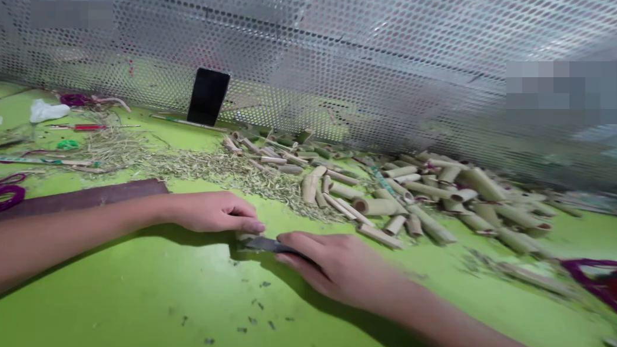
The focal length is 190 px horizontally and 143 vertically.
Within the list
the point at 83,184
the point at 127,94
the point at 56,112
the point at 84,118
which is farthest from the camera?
the point at 127,94

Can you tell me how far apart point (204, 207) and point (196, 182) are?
0.11 metres

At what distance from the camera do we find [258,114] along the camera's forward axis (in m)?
1.25

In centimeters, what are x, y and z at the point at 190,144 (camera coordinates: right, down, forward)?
(-23.6, -8.2, 34.4)

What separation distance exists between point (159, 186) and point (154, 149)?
0.12 m

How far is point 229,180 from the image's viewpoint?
12.68 inches

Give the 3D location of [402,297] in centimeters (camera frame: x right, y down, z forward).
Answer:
(7.8, 15.7, 25.1)

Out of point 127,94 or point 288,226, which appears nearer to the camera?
point 288,226

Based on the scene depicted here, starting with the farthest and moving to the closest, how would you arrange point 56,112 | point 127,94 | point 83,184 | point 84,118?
point 127,94
point 84,118
point 56,112
point 83,184

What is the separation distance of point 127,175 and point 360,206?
0.42m

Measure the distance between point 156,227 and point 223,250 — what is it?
0.10 metres

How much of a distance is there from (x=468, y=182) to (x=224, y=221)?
0.55 m

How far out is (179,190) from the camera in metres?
0.25

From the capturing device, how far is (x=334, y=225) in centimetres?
37.0

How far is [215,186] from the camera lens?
0.30 metres

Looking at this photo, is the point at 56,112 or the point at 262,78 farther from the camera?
the point at 262,78

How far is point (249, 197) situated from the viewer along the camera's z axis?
31.8 centimetres

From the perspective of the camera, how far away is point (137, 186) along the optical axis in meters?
0.21

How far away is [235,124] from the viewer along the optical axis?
0.49m

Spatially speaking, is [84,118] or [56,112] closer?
[56,112]

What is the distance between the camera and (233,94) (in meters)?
1.06

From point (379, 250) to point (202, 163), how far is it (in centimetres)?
34.3

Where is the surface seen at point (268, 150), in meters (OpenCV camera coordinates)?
(-0.080, -0.066, 0.417)
